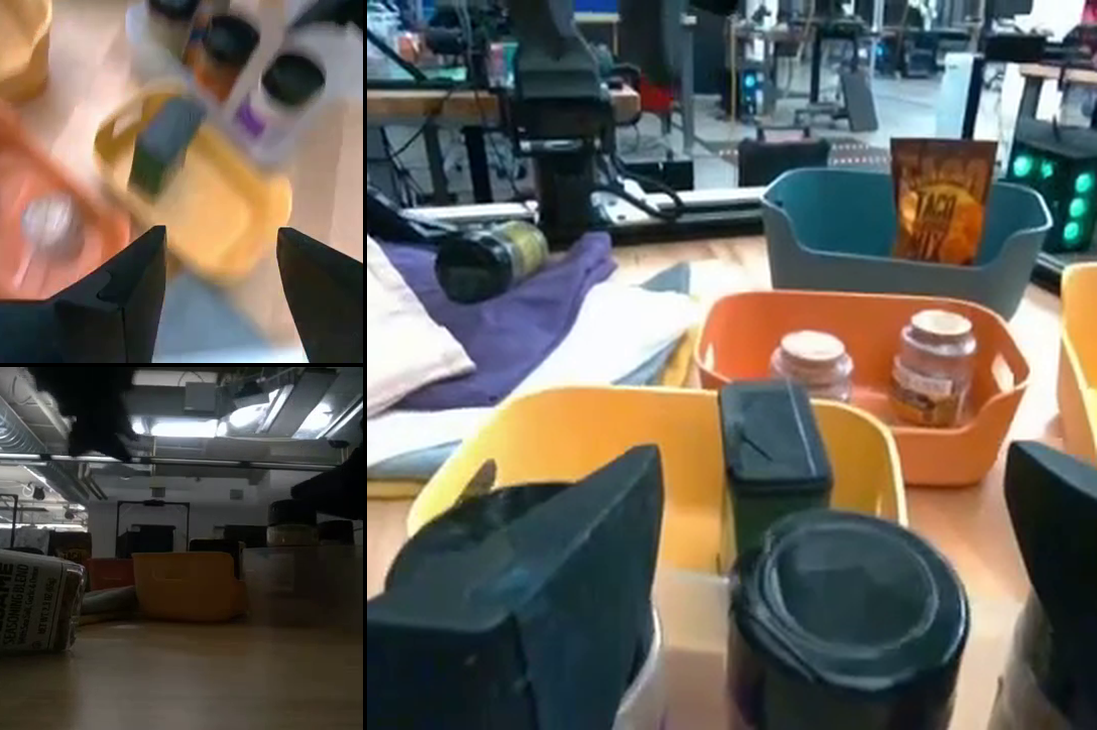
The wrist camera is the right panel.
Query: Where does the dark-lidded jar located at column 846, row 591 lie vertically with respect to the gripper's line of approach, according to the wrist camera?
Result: I'd say 1.1 cm down.
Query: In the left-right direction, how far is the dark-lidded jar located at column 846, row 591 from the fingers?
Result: Just about 0.1 cm right.
